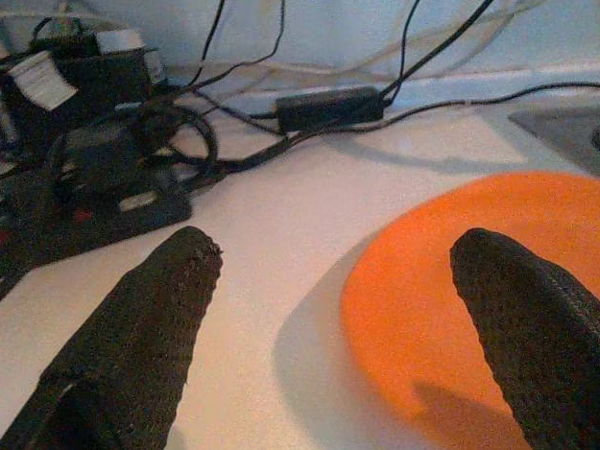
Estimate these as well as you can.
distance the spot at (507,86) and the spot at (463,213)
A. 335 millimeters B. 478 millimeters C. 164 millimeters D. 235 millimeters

A. 335 millimeters

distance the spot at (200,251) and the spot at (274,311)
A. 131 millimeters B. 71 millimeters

A. 131 millimeters

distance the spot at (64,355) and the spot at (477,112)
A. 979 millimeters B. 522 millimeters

B. 522 millimeters

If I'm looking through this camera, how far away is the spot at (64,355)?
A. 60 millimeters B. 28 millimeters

A. 60 millimeters

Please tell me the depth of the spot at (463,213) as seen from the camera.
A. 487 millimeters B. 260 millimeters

B. 260 millimeters

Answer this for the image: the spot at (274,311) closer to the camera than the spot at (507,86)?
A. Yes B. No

A. Yes

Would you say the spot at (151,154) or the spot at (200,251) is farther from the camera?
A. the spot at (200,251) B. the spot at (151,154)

B. the spot at (151,154)

